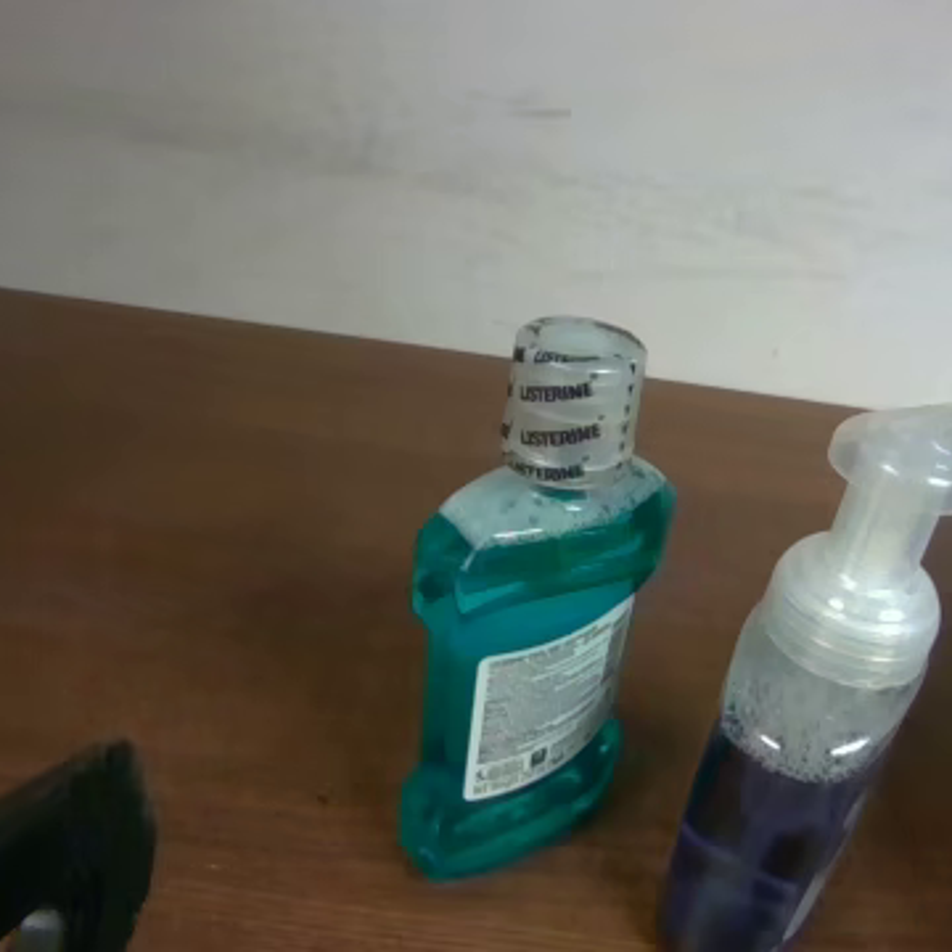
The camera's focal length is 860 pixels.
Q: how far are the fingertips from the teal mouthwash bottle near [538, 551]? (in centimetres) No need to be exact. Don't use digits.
eleven centimetres
